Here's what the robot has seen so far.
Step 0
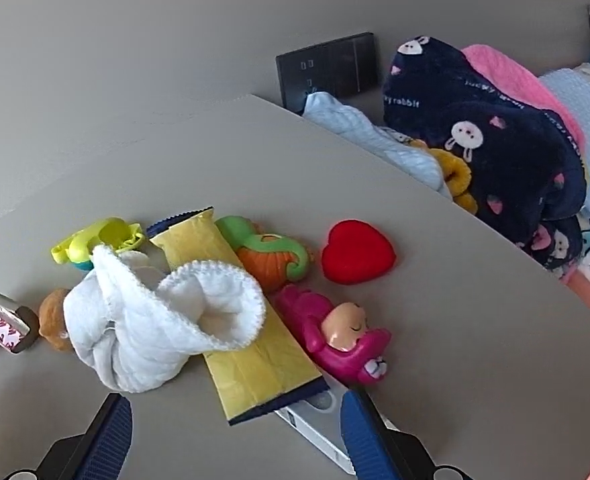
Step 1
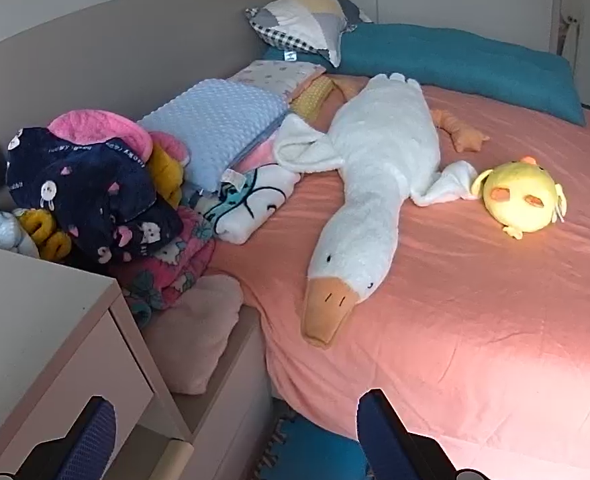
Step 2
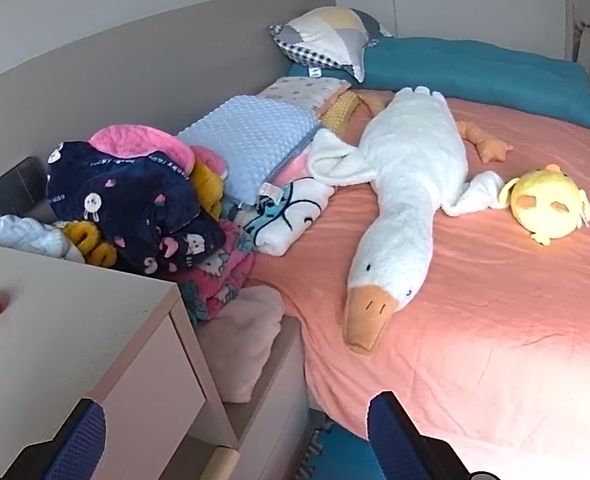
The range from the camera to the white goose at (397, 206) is 79.1cm.
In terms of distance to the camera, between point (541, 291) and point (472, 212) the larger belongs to point (472, 212).
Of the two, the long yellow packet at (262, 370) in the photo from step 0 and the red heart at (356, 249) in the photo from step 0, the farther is the red heart.
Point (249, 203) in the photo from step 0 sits 33.2cm from the camera.
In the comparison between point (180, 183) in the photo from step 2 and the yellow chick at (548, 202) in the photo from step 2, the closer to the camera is point (180, 183) in the photo from step 2.
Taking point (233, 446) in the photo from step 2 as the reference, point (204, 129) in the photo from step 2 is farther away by 41.2cm.
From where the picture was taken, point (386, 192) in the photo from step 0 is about 32.8cm away.
